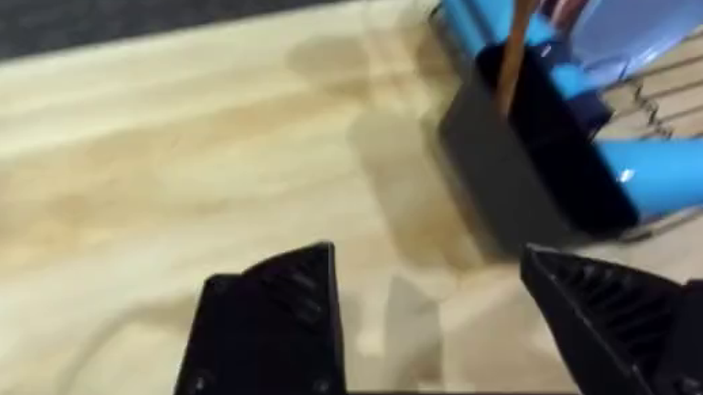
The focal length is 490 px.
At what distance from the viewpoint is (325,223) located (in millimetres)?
428

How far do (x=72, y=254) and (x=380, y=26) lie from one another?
1.183ft

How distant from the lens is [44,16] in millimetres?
1449

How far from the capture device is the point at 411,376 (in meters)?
0.40

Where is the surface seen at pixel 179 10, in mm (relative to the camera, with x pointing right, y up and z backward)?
(-545, 593, -1561)

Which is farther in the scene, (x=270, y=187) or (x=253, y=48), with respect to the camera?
(x=253, y=48)

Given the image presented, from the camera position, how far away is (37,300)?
357 millimetres

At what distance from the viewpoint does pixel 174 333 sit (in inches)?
14.59

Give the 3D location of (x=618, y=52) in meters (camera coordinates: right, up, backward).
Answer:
(0.262, 0.142, -0.512)

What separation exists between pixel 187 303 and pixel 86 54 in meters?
0.24

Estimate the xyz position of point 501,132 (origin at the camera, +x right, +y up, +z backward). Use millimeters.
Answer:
(103, 45, -352)

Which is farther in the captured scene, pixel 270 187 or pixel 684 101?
pixel 684 101

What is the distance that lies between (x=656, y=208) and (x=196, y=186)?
0.37m

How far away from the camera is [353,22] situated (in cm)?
51.1

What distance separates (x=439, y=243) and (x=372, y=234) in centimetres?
6.1

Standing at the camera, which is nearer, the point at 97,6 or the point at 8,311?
the point at 8,311

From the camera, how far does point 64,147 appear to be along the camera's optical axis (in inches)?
15.84

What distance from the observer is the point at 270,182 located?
430mm

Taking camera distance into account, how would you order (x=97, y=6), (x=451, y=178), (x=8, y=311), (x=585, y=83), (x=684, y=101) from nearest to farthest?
(x=8, y=311) → (x=585, y=83) → (x=451, y=178) → (x=684, y=101) → (x=97, y=6)

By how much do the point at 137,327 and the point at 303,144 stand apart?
208 millimetres

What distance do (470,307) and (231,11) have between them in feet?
4.75

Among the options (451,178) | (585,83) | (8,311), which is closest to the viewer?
(8,311)

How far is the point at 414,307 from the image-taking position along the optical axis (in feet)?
1.38
